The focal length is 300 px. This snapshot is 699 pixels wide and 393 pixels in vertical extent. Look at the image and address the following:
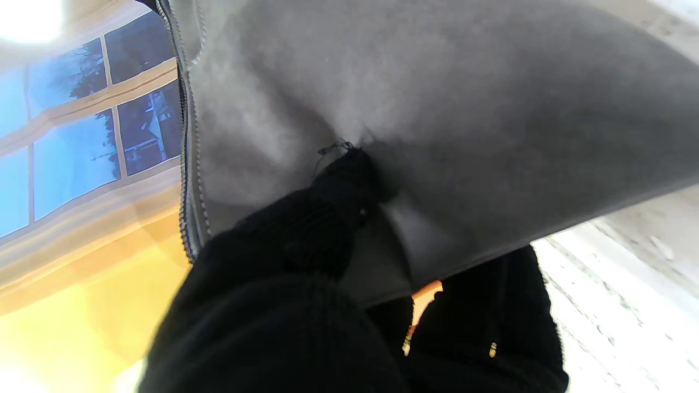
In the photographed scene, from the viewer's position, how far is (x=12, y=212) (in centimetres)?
62.3

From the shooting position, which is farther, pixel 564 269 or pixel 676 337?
pixel 564 269

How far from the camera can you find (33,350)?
51.3 cm

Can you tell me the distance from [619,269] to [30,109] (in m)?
1.193

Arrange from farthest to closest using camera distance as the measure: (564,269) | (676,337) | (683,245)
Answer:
(564,269)
(676,337)
(683,245)

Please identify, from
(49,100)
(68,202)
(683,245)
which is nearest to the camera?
(683,245)

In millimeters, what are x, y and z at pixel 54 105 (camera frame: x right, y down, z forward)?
(-769, -247, 768)

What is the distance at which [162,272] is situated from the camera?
52.5 centimetres

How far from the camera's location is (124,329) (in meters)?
0.505

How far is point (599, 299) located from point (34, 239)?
879mm

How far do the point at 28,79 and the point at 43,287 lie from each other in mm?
659

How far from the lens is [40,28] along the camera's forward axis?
90.1 cm

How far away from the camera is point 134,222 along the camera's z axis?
563 millimetres

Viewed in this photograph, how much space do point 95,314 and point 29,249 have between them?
0.693 ft

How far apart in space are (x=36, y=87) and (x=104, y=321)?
2.410ft

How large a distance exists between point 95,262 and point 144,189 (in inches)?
6.20

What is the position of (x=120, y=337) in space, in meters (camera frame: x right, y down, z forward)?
(-0.387, 0.235, 0.502)

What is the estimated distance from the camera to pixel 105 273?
0.539m

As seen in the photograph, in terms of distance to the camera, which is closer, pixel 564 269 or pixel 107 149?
pixel 564 269

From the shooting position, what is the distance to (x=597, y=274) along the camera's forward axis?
18.6 cm

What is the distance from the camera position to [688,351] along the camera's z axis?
148 mm

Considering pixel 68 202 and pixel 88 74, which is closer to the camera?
pixel 68 202

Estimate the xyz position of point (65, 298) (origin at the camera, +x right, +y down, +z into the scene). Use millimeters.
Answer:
(-513, 180, 534)
